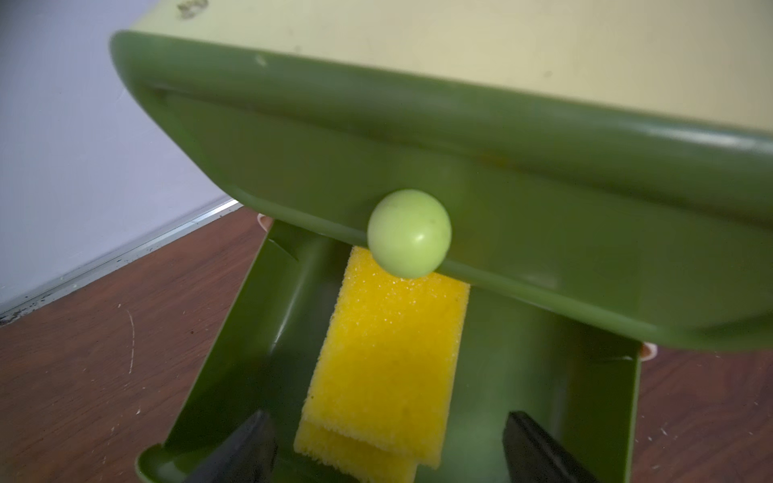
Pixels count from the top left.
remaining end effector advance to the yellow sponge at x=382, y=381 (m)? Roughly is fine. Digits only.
0.03

